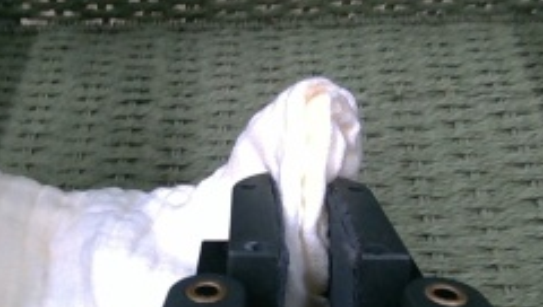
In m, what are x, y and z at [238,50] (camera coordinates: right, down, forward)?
(-0.020, -0.062, 0.300)

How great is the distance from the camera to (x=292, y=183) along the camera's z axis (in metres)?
0.09

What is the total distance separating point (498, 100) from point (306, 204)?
23.0 cm

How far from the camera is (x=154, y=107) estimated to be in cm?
27.5

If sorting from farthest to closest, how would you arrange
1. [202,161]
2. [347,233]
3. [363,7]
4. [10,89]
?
[363,7]
[10,89]
[202,161]
[347,233]

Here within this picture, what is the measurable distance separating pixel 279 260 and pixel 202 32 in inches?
10.02

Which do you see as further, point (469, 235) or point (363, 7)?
point (363, 7)

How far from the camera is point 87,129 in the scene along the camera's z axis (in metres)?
0.26

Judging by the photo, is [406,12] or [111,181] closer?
[111,181]

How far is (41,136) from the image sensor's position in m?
0.26

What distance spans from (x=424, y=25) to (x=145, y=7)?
0.17m

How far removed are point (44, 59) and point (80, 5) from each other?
3.9cm

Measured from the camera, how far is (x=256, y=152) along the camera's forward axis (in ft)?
0.32

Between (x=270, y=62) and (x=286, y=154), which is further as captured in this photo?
(x=270, y=62)

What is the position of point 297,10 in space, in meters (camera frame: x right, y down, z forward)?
(0.015, -0.088, 0.308)

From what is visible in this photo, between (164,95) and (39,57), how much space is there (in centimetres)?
8.4

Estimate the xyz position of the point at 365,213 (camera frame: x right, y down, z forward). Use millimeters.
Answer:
(16, 10, 86)

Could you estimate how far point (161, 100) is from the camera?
0.910 ft

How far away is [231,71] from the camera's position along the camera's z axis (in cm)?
29.1

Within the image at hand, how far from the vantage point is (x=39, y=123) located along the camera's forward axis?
26.6cm

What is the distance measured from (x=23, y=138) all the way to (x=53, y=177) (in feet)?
0.10

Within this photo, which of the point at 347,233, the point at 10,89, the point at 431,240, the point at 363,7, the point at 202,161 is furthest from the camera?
the point at 363,7

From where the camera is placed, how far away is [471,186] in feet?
0.82
